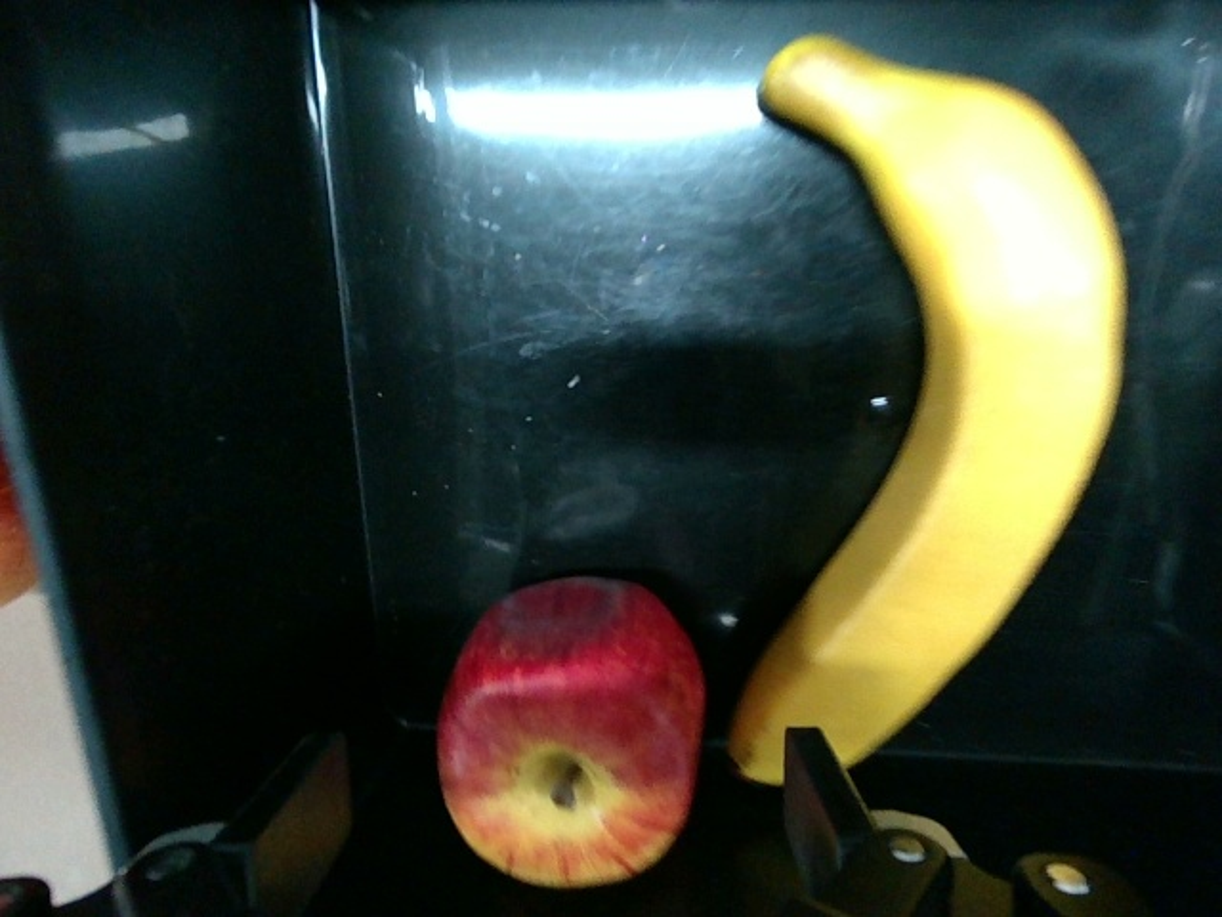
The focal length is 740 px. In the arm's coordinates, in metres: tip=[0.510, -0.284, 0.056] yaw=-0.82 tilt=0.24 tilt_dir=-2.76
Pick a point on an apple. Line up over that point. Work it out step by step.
Apple: at (569, 726)
Where the gripper would land: (572, 739)
Offset right in the picture ≈ -0.001 m
Offset up in the picture ≈ 0.004 m
Picture right, in the arm's axes = (cos(yaw), sin(yaw)) = (cos(-0.82), sin(-0.82)) = (0.682, -0.731)
Picture up, in the arm's axes = (-sin(yaw), cos(yaw)) = (0.731, 0.682)
Move = offset right * picture right + offset up * picture up = -0.001 * (0.682, -0.731) + 0.004 * (0.731, 0.682) = (0.002, 0.003) m
Goal = tip + move = (0.510, -0.284) + (0.002, 0.003) = (0.512, -0.281) m
Distance to move = sqrt(0.002^2 + 0.003^2) = 0.004 m
Lined up before moving (within 0.02 m)? 0.004 < 0.02, so yes
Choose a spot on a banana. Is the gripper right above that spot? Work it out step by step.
Banana: at (974, 440)
Where the gripper would land: (572, 739)
Offset right in the picture ≈ 0.089 m
Offset up in the picture ≈ 0.063 m
Picture right, in the arm's axes = (cos(yaw), sin(yaw)) = (cos(-0.82), sin(-0.82)) = (0.682, -0.731)
Picture up, in the arm's axes = (-sin(yaw), cos(yaw)) = (0.731, 0.682)
Move = offset right * picture right + offset up * picture up = 0.089 * (0.682, -0.731) + 0.063 * (0.731, 0.682) = (0.107, -0.022) m
Goal = tip + move = (0.510, -0.284) + (0.107, -0.022) = (0.617, -0.306) m
Distance to move = sqrt(0.107^2 + (-0.022)^2) = 0.109 m
Lined up (within 0.02 m)? 0.109 >= 0.02, so no
